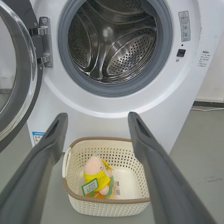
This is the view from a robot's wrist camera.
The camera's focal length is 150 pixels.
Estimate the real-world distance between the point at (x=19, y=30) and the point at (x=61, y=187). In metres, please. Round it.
~0.53 m.
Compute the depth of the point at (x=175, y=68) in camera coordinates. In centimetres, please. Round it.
~50 cm.
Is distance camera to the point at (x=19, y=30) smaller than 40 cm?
Yep.
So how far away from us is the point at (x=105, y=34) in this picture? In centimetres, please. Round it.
~76 cm.
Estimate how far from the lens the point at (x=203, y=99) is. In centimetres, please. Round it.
~118 cm.
